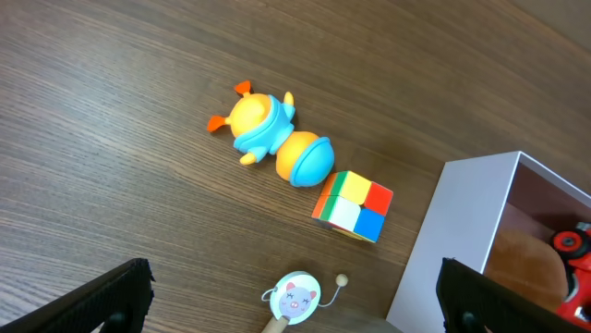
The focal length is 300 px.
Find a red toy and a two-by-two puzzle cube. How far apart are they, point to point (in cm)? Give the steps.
Red toy: at (571, 240), depth ≈ 32.8 cm
Two-by-two puzzle cube: at (354, 202), depth ≈ 26.5 cm
Difference across the image ≈ 25.8 cm
Depth difference = 32.8 - 26.5 = 6.3 cm
Straight-line distance = √(difference across the image² + depth difference²) = √(25.8² + 6.3²) = 26.6 cm
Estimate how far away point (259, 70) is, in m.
0.31
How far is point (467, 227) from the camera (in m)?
0.28
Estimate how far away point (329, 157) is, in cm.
27.1
